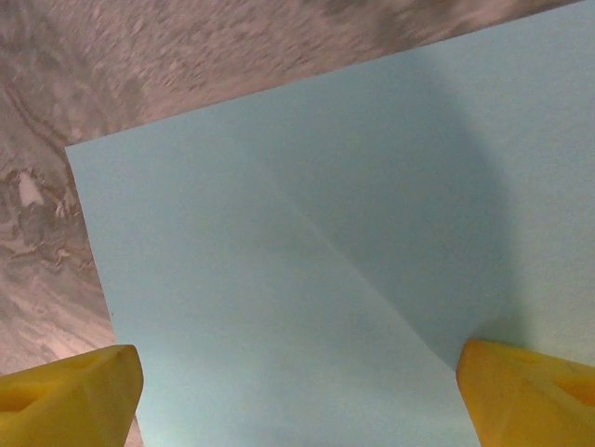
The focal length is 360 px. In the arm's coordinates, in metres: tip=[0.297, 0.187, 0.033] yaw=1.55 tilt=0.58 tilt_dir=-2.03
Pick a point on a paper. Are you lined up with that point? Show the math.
Paper: pixel (307, 242)
Going straight down, the gripper lands at: (336, 327)
Error right in the picture ≈ -0.010 m
Error up in the picture ≈ 0.026 m
Picture right, in the arm's axes = (cos(yaw), sin(yaw)) = (cos(1.55), sin(1.55)) = (0.021, 1.000)
Picture up, in the arm's axes = (-sin(yaw), cos(yaw)) = (-1.000, 0.021)
Move = error right · picture right + error up · picture up = -0.010 · (0.021, 1.000) + 0.026 · (-1.000, 0.021) = (-0.026, -0.009) m
Goal = tip + move = (0.297, 0.187) + (-0.026, -0.009) = (0.271, 0.178) m
Length of the move = √((-0.026)² + (-0.009)²) = 0.028 m
Lined up (within 0.02 m)? 0.028 ≥ 0.02, so no
